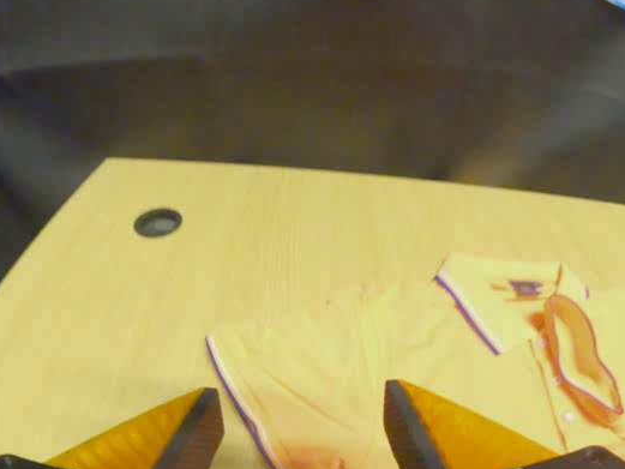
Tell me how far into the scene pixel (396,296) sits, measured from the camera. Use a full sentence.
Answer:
Measured from the camera, pixel (396,296) is 358 mm away.
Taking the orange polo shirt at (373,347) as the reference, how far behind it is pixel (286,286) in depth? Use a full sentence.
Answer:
Relative to the camera, pixel (286,286) is deeper than the orange polo shirt at (373,347) by 51 mm.
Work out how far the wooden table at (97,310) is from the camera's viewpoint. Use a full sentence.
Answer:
From the lens, the wooden table at (97,310) is about 308 mm away.
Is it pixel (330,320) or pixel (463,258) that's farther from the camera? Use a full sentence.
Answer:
Between pixel (463,258) and pixel (330,320), the one that lies farther from the camera is pixel (463,258).
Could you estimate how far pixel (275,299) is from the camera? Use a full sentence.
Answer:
Pixel (275,299) sits 348 mm from the camera.
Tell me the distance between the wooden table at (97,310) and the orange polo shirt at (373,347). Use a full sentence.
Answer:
The distance of the wooden table at (97,310) from the orange polo shirt at (373,347) is about 251 mm.
